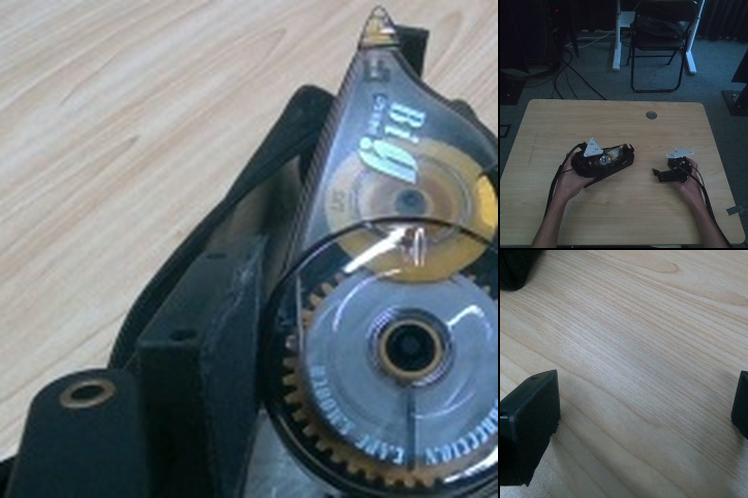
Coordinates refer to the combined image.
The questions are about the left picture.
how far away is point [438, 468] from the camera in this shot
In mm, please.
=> around 83 mm
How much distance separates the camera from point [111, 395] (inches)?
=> around 2.8 in
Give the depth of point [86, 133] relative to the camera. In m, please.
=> around 0.291 m
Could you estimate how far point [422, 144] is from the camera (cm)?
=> around 10.1 cm
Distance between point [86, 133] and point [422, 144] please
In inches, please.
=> around 8.6 in
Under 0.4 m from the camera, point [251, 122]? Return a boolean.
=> true
